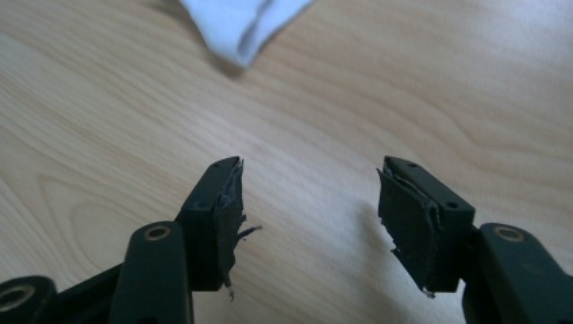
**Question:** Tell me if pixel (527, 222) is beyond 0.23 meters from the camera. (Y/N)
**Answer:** N

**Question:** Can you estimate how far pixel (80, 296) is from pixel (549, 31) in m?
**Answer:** about 0.226 meters

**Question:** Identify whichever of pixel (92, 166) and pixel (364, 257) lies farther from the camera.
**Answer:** pixel (92, 166)

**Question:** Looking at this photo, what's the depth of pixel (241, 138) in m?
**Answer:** about 0.147 meters

